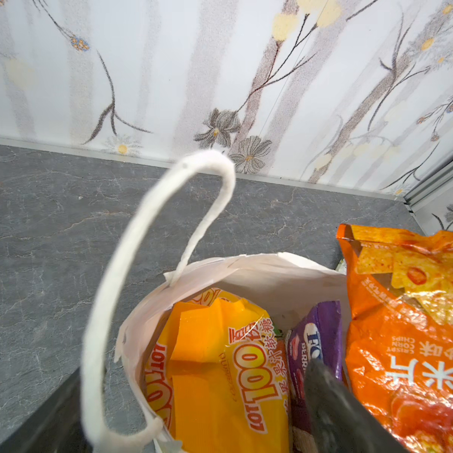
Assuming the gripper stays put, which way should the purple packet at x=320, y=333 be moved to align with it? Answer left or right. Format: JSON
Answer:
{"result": "left"}
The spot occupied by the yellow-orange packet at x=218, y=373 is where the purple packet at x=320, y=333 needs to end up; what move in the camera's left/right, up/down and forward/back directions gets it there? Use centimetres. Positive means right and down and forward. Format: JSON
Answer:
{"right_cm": -6.6, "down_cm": 3.9, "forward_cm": 2.6}
